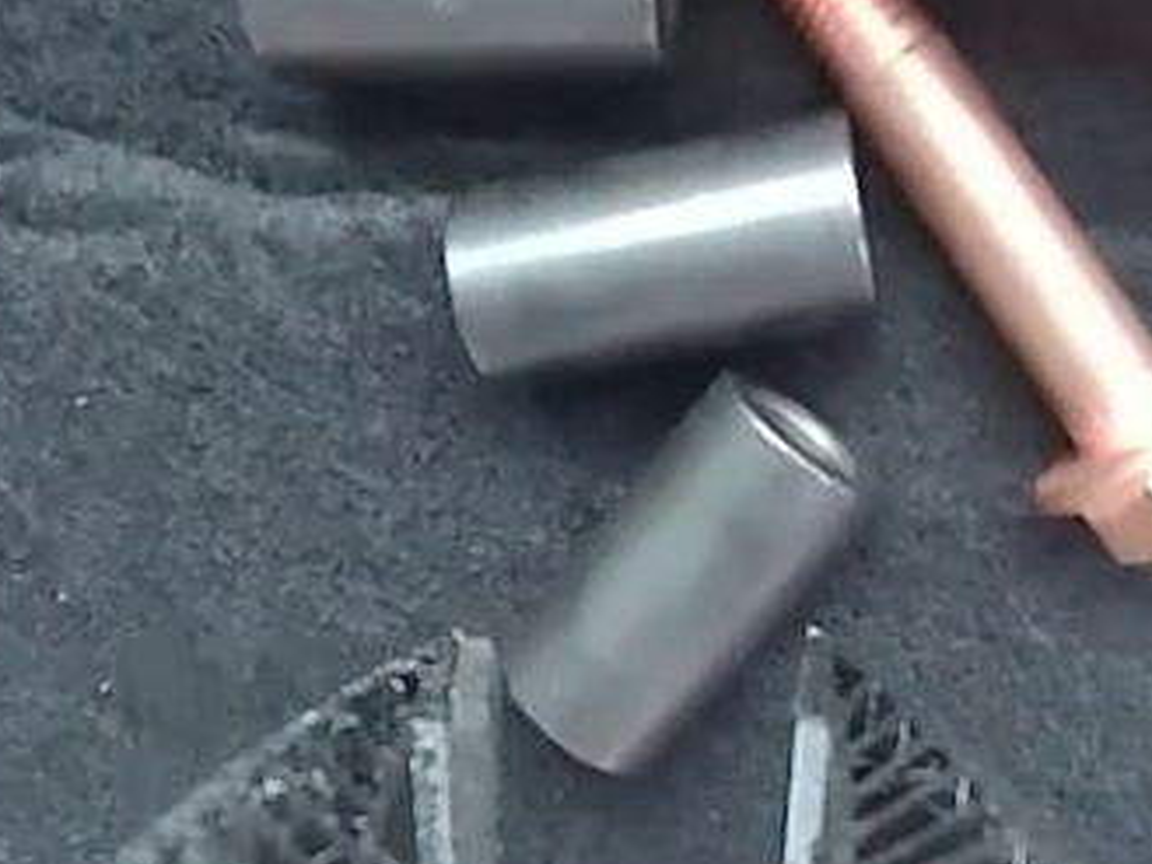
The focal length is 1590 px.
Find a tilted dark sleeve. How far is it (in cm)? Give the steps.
Pixel: (688, 568)
Edge pixels: (550, 739), (819, 417)
Apparent span = √((819 − 550)² + (739 − 417)²) = 420 px
True span ≈ 3.9 cm
Distance = focal length × true span / apparent span = 1590 × 3.9 / 420 = 14.8 cm
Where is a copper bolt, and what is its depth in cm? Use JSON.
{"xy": [950, 169], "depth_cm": 13.6}
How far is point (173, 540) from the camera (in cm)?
16.6
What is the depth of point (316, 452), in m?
0.164
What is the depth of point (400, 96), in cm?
15.2
